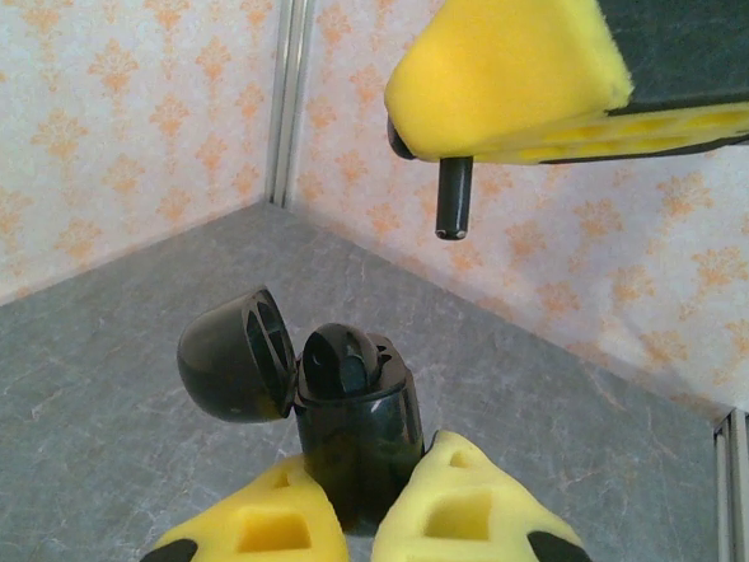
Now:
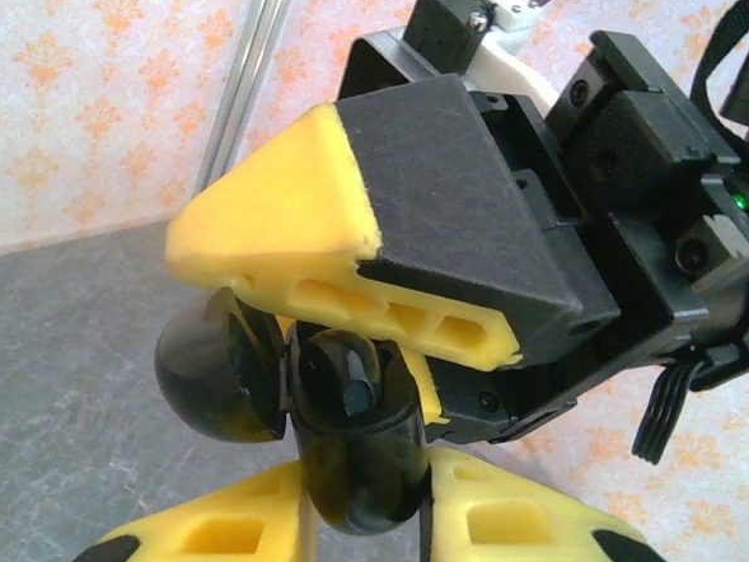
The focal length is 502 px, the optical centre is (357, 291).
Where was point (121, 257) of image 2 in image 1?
[214, 245]
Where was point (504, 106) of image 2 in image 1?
moved
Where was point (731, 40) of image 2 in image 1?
moved
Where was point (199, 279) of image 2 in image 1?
moved
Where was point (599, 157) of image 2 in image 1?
moved
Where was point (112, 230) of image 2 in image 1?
[201, 223]
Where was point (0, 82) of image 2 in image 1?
[82, 96]
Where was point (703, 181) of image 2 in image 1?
out of view
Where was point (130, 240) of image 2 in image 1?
[219, 229]
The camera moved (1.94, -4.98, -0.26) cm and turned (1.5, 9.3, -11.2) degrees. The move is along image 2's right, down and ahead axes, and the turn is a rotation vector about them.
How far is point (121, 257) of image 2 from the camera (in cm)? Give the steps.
Same point in image 1: (214, 245)
Lens distortion: small
Corrected for the turn = (214, 245) rotated by (-1.5, -9.3, 11.2) degrees = (133, 219)
Shift in y = 219 - 257 = -38 px
Pixels from centre = 219 - 291 = -72 px
Depth = (focal length · move down - pixels from centre · move ahead) / shift = (502 · (-4.98) - (-72) · (-0.26)) / (-38) = (-2499.96 - 18.72) / (-38) = -2518.68 / (-38) = 66.3 cm
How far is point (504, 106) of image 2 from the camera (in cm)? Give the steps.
Same point in image 1: it moved, so can't triangulate
Depth by eye ≈ 11.6 cm
